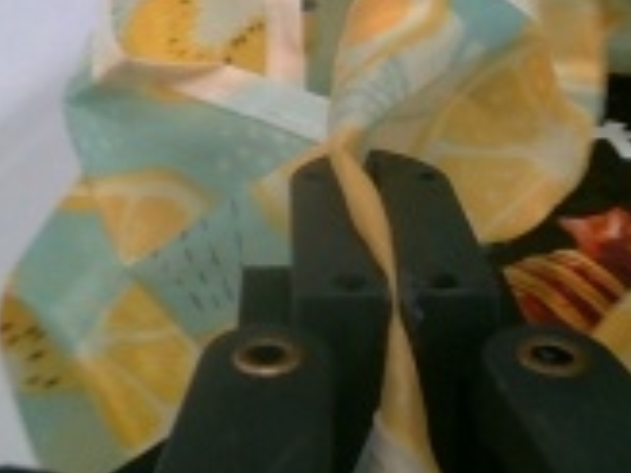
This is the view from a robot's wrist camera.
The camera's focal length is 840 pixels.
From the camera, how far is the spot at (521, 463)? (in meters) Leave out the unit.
0.066
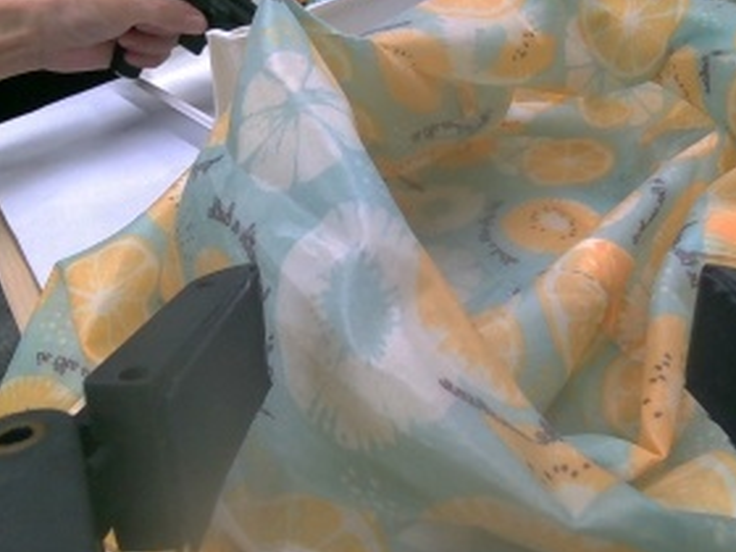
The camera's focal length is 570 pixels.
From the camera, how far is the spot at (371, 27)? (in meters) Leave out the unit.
0.369
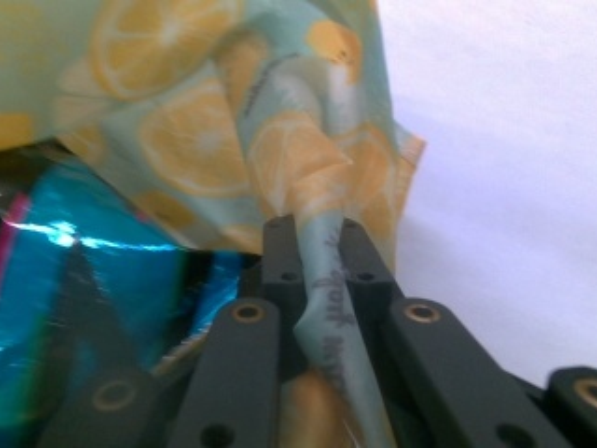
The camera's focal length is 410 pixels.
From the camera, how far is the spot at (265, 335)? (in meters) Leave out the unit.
0.064
